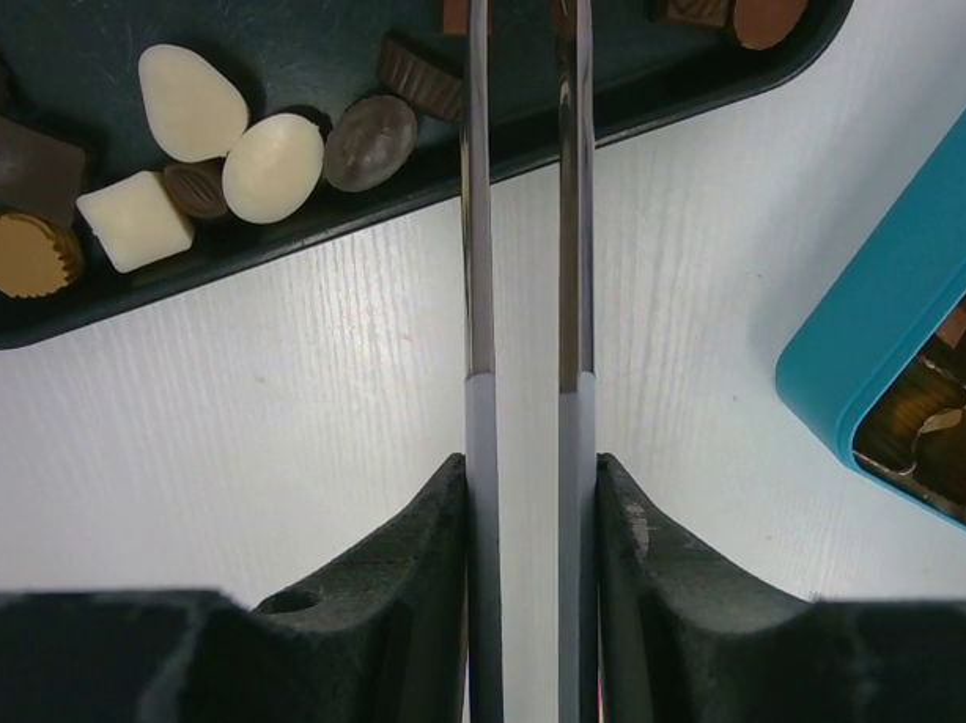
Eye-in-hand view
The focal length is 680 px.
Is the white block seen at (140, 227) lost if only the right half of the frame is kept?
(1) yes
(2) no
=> (1) yes
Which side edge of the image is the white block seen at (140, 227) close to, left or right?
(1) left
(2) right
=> (1) left
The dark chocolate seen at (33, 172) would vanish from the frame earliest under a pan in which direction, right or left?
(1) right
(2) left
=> (1) right
